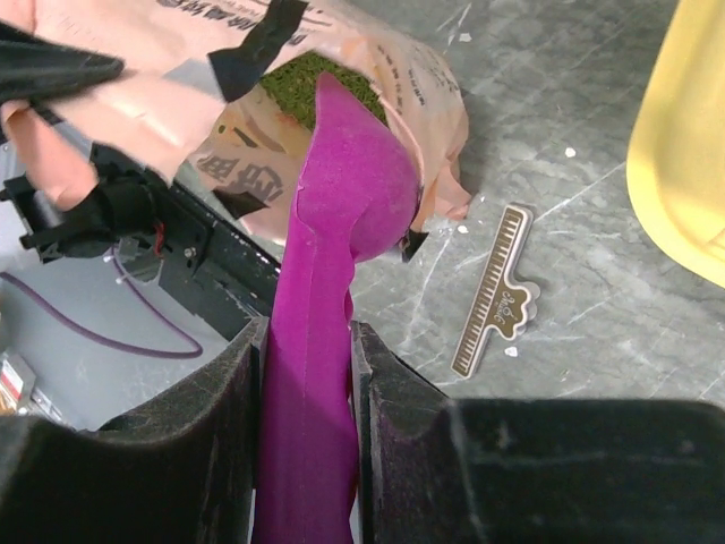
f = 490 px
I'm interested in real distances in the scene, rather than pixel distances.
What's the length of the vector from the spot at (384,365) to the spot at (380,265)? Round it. 34 cm
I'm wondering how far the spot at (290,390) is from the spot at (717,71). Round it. 23 cm
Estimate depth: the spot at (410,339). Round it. 45 cm
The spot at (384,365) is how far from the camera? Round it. 10 cm
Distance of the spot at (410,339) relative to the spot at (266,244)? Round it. 17 cm
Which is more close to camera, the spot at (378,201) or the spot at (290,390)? the spot at (290,390)
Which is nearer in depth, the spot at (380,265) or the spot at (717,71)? the spot at (717,71)
